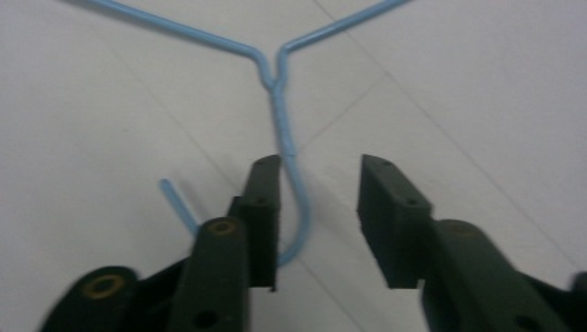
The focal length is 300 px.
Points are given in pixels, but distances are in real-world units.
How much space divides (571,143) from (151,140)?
0.672 ft

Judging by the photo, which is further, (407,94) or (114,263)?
(407,94)

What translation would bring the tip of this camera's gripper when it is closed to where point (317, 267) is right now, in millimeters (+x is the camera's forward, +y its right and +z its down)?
(21, 2, 39)

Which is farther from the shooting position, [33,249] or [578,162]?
[578,162]

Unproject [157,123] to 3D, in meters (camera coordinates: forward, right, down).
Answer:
(0.138, -0.063, -0.019)

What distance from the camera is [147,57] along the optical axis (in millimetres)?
143

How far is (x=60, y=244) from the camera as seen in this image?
127 mm

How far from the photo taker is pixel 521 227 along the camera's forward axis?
142 mm

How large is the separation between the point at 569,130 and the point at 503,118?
0.115ft

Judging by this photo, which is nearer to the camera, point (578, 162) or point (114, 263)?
point (114, 263)

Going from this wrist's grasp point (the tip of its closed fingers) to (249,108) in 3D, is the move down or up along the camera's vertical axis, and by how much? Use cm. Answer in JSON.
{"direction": "up", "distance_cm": 3.3}

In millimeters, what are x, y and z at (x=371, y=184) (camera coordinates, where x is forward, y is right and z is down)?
(87, 23, 6)

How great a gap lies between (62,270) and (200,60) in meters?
0.110

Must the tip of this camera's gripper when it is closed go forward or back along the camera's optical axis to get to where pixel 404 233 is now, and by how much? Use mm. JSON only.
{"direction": "back", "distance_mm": 41}

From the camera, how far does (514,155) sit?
14.7 centimetres

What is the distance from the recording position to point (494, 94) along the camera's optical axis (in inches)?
5.98

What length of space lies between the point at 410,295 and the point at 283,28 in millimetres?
140

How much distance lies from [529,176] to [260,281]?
0.473ft

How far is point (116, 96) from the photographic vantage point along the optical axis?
139 millimetres

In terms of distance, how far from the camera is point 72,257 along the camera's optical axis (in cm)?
12.7

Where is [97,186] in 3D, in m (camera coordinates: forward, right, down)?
(0.132, -0.086, 0.009)

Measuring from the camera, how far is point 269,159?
0.323 feet

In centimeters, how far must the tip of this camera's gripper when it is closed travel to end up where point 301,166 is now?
2.9

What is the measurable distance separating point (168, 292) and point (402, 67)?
0.465 ft

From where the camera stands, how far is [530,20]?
16.0 cm
